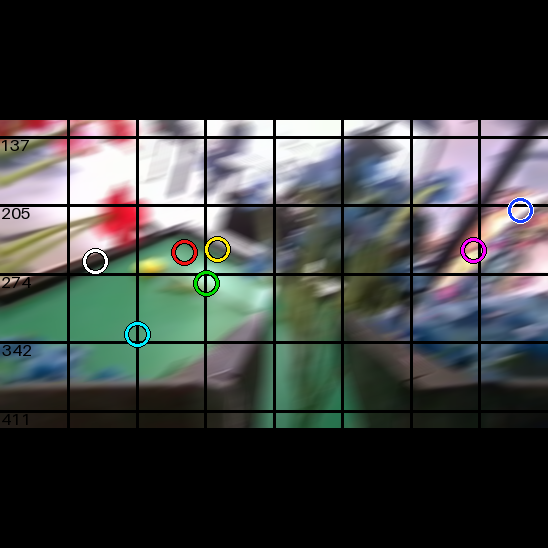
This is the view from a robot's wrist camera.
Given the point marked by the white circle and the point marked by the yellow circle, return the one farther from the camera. point marked by the yellow circle
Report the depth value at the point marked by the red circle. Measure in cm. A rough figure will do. 74
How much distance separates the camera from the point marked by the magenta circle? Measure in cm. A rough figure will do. 270
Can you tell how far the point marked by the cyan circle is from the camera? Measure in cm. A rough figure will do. 43
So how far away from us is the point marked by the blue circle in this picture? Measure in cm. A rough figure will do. 237
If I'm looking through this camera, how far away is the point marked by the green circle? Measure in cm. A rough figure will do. 65
